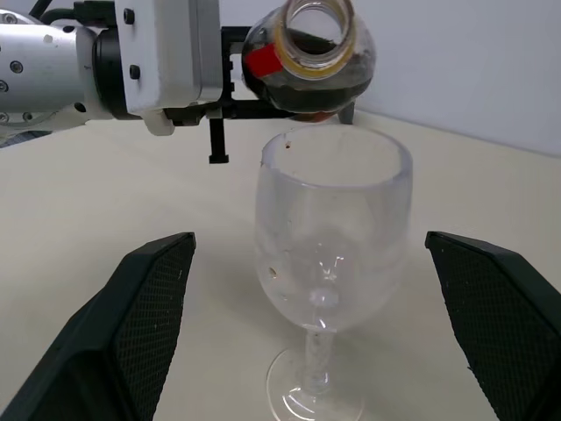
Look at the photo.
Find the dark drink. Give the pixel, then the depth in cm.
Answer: (x=307, y=98), 15.6 centimeters
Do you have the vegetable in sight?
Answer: Nope.
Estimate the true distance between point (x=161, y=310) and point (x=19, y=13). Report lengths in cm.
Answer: Roughly 19.2 centimeters in a straight line.
